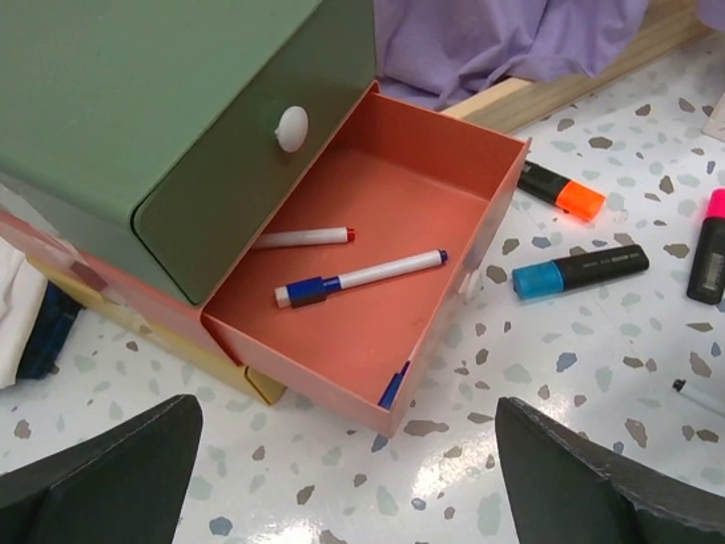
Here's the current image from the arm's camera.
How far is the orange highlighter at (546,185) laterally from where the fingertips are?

right: 155 mm

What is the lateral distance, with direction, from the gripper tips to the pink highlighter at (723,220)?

right: 285 mm

